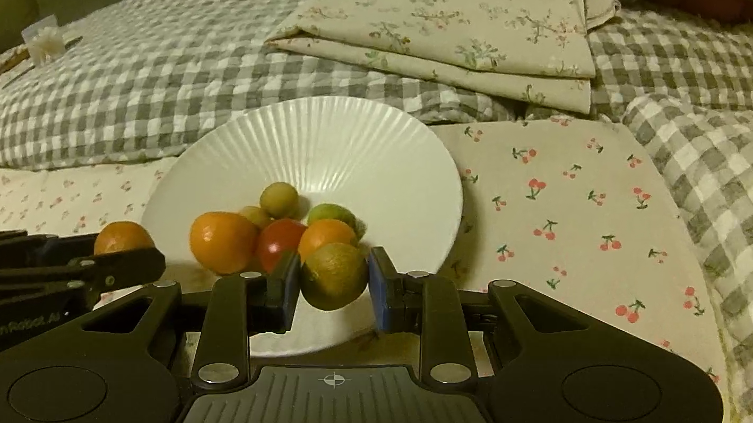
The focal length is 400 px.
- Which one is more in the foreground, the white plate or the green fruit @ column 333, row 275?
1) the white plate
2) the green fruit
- 2
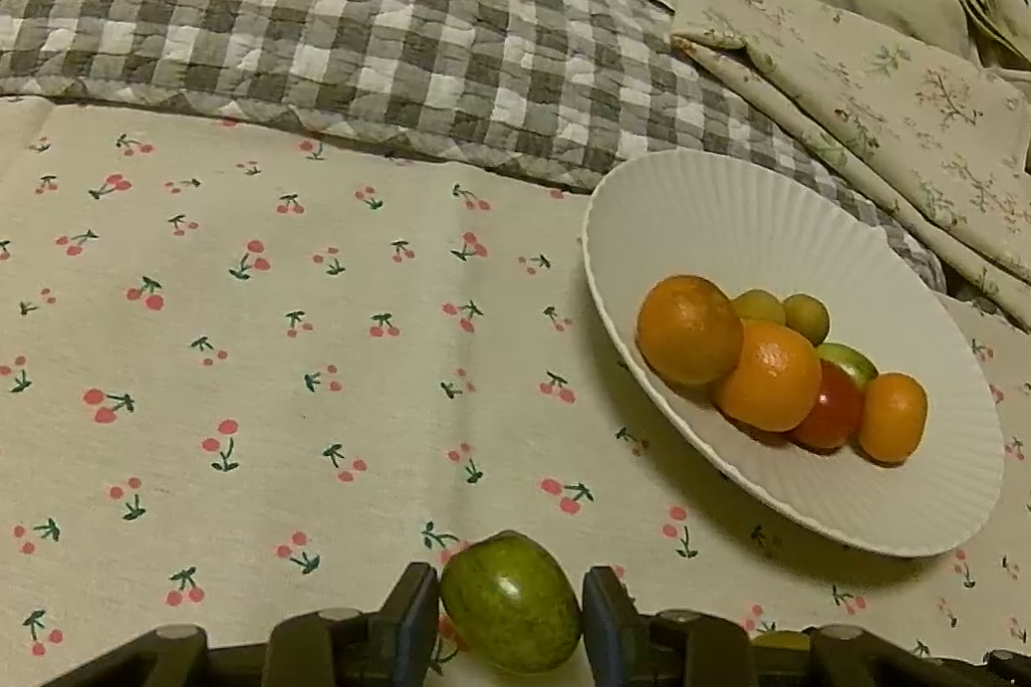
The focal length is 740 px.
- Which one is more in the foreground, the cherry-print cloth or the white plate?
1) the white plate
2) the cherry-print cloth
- 2
